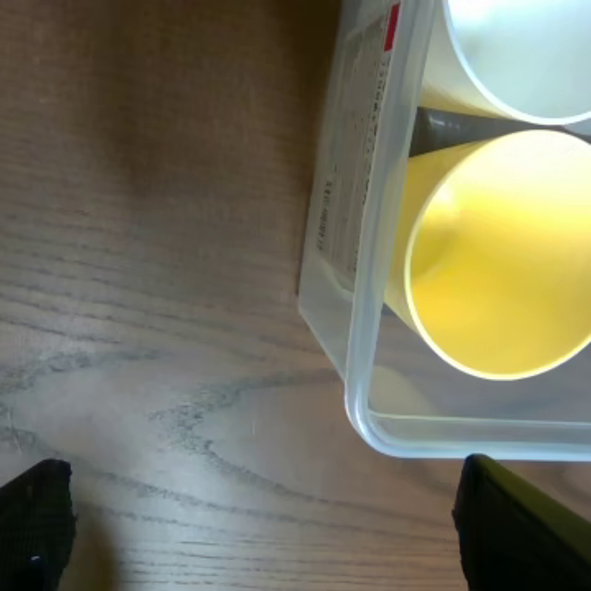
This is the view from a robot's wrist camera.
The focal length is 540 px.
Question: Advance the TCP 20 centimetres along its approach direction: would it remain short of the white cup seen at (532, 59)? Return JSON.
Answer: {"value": false}

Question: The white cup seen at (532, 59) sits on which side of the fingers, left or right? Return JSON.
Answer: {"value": "right"}

